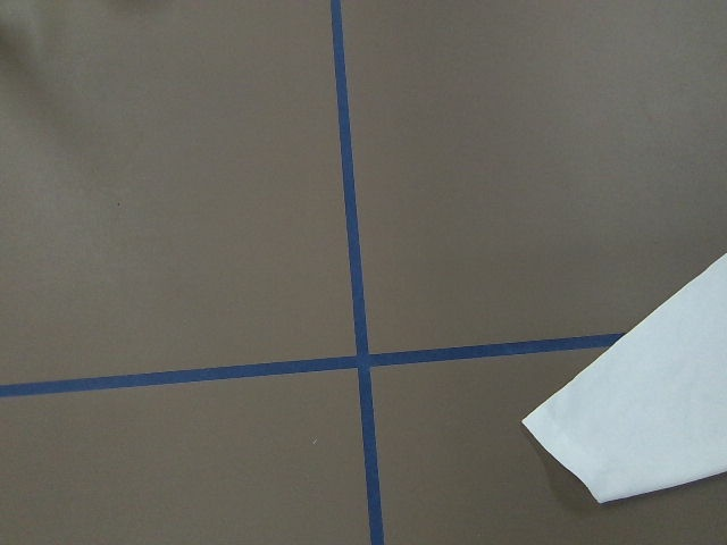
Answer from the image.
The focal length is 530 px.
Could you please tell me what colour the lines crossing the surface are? The lines crossing the surface are blue.
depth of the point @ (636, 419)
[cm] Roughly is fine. 41 cm.
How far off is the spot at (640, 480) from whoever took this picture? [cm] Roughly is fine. 40 cm.
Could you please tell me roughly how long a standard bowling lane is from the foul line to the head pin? About 18.3 metres (60 feet)
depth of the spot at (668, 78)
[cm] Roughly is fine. 49 cm.
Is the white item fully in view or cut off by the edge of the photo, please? Cut off by the edge
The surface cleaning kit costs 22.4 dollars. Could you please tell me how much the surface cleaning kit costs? 22.4 dollars
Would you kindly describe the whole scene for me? The photo looks down on a plain brown surface divided by two blue lines that cross each other. A flat white piece that looks like cloth or paper comes in from the lower right. There are some darker shadows near the top left corner.
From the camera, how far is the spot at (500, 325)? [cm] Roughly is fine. 44 cm.
